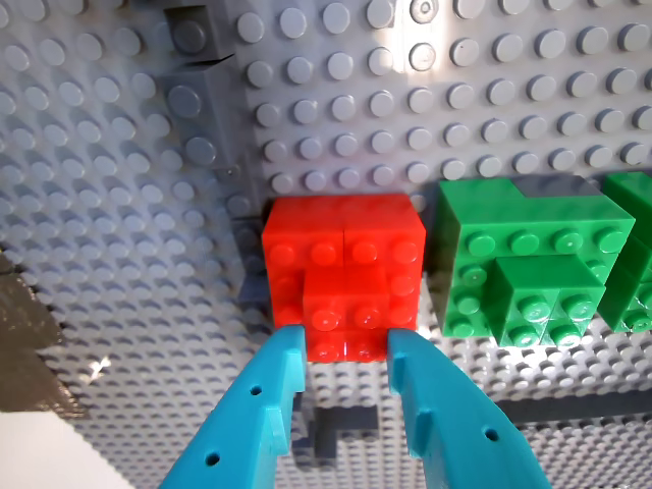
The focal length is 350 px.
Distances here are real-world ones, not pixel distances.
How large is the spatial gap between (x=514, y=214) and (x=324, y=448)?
0.331ft

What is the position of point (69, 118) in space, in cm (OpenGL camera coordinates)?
(-5.3, 2.6, -7.3)

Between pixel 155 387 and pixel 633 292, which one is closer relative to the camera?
pixel 633 292

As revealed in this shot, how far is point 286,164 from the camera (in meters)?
0.077

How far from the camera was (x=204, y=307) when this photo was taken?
0.102 meters

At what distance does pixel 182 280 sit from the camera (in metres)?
0.097

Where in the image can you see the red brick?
[343,276]

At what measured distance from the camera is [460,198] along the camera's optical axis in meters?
0.070

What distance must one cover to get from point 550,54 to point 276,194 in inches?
2.31

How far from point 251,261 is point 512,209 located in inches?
2.13

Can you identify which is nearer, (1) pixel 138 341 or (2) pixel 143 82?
(2) pixel 143 82

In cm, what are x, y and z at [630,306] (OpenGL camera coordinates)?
(6.1, -1.3, -7.3)

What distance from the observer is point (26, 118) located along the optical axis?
2.86 inches

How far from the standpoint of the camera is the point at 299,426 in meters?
0.109

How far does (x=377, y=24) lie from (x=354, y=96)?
0.48 inches

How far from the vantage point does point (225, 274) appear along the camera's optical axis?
0.312 feet

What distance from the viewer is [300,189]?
80mm
